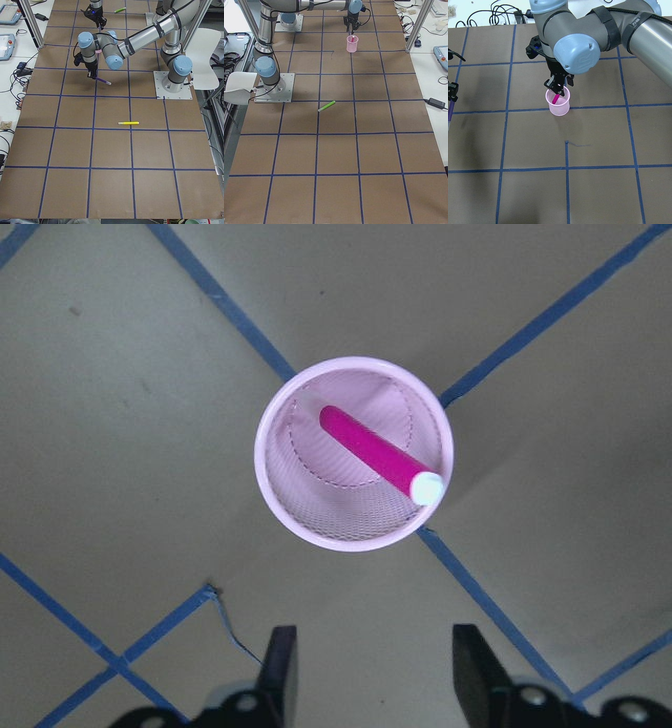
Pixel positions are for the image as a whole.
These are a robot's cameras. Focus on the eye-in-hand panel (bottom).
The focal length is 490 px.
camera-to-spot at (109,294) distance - 30cm
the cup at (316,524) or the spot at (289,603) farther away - the spot at (289,603)
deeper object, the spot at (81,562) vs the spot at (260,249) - the spot at (81,562)
